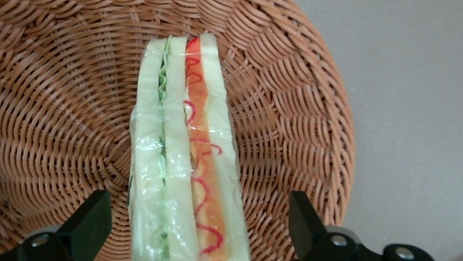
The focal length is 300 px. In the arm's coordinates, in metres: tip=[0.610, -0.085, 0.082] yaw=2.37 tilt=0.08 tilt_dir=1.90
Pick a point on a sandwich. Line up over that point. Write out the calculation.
Sandwich: pixel (184, 172)
Going straight down, the gripper lands at: (202, 196)
Gap right in the image ≈ -0.008 m
Gap up in the image ≈ 0.023 m
Image right, in the arm's axes = (cos(yaw), sin(yaw)) = (cos(2.37), sin(2.37)) = (-0.717, 0.697)
Image up, in the arm's axes = (-sin(yaw), cos(yaw)) = (-0.697, -0.717)
Move = gap right * image right + gap up * image up = -0.008 * (-0.717, 0.697) + 0.023 * (-0.697, -0.717) = (-0.010, -0.022) m
Goal = tip + move = (0.610, -0.085) + (-0.010, -0.022) = (0.600, -0.107) m
Distance to move = sqrt((-0.010)^2 + (-0.022)^2) = 0.024 m
Lined up before the move (within 0.02 m)? 0.024 >= 0.02, so no
